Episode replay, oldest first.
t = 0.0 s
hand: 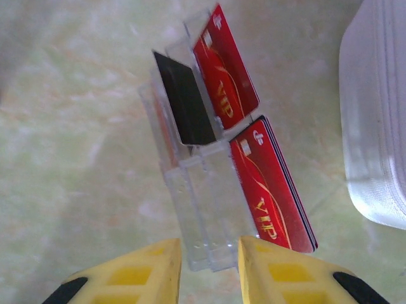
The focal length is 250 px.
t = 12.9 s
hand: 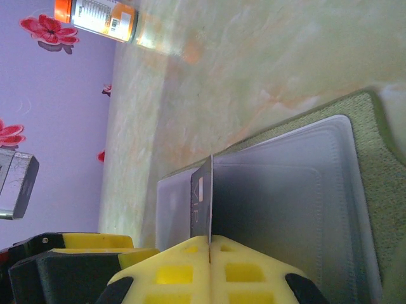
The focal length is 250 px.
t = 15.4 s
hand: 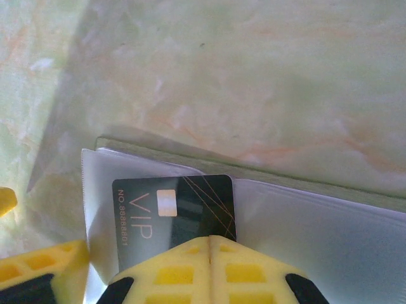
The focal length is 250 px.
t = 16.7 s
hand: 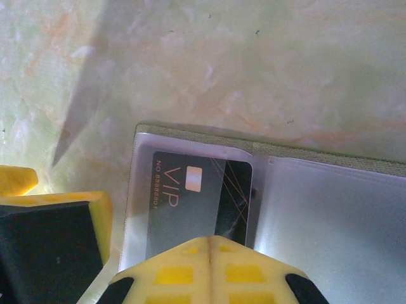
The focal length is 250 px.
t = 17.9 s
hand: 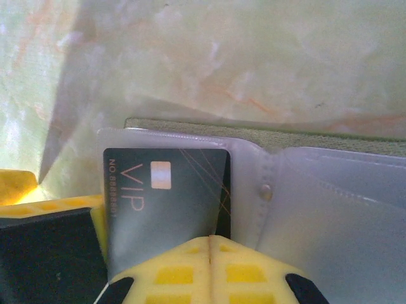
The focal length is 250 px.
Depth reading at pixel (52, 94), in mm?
174
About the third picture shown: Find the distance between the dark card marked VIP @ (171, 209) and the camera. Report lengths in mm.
107
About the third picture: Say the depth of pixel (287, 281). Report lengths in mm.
61
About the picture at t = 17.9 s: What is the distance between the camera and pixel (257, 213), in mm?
94
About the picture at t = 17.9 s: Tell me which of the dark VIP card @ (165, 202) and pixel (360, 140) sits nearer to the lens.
pixel (360, 140)
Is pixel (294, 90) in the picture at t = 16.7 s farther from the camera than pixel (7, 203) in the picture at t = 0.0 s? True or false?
False.
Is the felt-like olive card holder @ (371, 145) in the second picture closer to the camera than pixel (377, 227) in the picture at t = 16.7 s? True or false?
True.
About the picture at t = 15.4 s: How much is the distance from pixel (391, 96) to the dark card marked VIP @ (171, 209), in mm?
89
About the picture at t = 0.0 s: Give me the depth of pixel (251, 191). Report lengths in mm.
181
